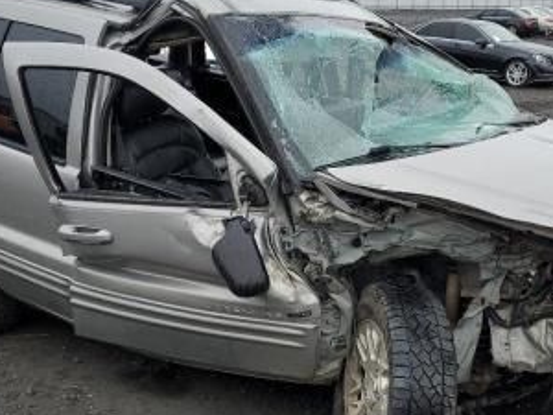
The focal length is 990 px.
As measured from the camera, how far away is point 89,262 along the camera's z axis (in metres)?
4.24

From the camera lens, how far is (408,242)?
3575 mm

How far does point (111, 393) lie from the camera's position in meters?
4.57

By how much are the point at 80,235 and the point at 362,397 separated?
52.9 inches

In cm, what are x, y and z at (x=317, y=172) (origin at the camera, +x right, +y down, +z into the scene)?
(16, -13, 375)

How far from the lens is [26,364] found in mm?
4916

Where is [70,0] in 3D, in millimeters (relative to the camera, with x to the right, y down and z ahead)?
(-967, -972, 4773)

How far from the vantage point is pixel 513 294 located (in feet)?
11.7

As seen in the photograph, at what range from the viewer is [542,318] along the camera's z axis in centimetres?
353

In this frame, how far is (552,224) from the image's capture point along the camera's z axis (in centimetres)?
319

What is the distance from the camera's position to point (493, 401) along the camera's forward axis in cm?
383

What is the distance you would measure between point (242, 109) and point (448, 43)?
16.9 meters

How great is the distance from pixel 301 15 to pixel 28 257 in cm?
165

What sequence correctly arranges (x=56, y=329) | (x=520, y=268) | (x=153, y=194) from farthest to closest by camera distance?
1. (x=56, y=329)
2. (x=153, y=194)
3. (x=520, y=268)

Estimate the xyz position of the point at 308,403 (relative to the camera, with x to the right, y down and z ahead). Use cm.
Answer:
(15, 88, 444)

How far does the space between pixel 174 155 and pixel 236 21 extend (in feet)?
2.09

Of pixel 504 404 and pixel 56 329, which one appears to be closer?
pixel 504 404

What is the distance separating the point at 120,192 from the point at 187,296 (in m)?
0.55

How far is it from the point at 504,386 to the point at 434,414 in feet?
2.18

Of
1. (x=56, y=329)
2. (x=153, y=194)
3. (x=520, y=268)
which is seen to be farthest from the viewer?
(x=56, y=329)

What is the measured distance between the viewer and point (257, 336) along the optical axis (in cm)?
382
